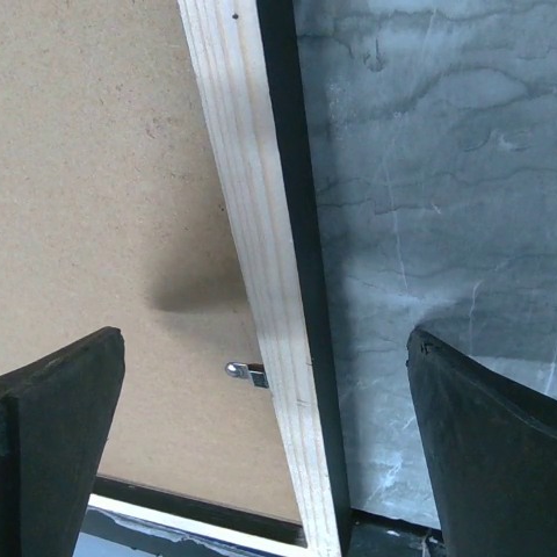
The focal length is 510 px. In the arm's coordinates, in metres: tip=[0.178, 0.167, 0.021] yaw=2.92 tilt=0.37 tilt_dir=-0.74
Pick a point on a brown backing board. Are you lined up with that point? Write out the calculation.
Brown backing board: at (5, 223)
Spot straight below the gripper: (269, 328)
Error right in the picture ≈ -0.103 m
Error up in the picture ≈ 0.011 m
Picture right, in the arm's axes = (cos(yaw), sin(yaw)) = (cos(2.92), sin(2.92)) = (-0.976, 0.220)
Picture up, in the arm's axes = (-sin(yaw), cos(yaw)) = (-0.220, -0.976)
Move = error right × picture right + error up × picture up = -0.103 × (-0.976, 0.220) + 0.011 × (-0.220, -0.976) = (0.098, -0.033) m
Goal = tip + move = (0.178, 0.167) + (0.098, -0.033) = (0.276, 0.134) m
Length of the move = √(0.098² + (-0.033)²) = 0.103 m
Lined up (within 0.02 m)? 0.103 ≥ 0.02, so no
